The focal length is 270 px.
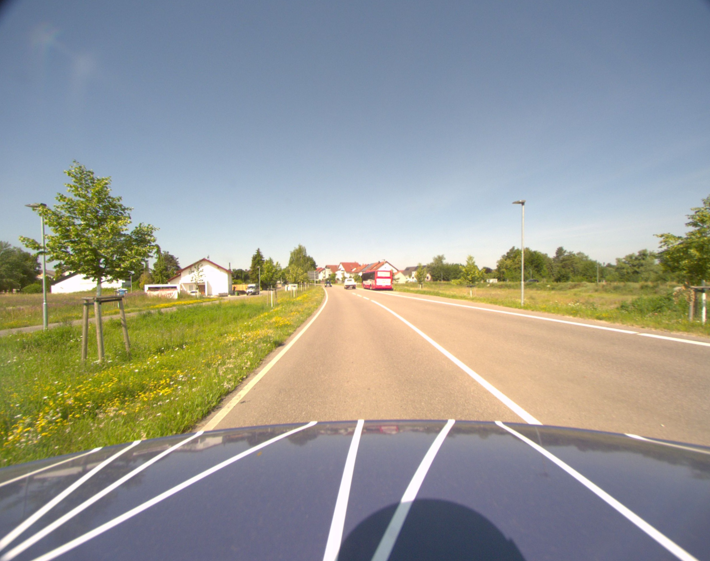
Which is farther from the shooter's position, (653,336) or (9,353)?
(9,353)

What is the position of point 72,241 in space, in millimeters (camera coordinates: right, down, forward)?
(-5764, -799, 5652)

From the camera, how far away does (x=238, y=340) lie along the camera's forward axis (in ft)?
24.8

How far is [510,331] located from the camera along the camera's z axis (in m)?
7.97

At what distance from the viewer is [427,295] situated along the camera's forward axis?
2526cm

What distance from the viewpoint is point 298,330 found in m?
9.63

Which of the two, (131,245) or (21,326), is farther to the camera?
(21,326)

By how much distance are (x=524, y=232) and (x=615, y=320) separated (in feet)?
18.1

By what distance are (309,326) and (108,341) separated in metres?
7.73

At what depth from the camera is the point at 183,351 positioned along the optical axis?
27.1 ft

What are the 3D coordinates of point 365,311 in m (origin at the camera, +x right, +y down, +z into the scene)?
(0.58, 1.70, 14.44)

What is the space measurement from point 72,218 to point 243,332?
5.25m

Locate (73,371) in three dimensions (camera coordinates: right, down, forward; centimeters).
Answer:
(-573, 185, 559)

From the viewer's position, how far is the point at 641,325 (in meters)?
7.89

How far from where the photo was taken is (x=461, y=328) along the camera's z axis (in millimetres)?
8706

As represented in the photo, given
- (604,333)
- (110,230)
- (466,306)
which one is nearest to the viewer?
(110,230)

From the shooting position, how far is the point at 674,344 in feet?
18.7

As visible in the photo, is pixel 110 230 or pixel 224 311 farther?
pixel 224 311

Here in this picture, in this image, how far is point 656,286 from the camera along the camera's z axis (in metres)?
42.7

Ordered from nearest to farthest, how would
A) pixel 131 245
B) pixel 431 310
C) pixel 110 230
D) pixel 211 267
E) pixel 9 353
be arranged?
pixel 110 230
pixel 131 245
pixel 9 353
pixel 431 310
pixel 211 267

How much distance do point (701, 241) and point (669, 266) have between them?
988 mm

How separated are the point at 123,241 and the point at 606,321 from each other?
1405cm

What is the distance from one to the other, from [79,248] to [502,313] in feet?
44.6
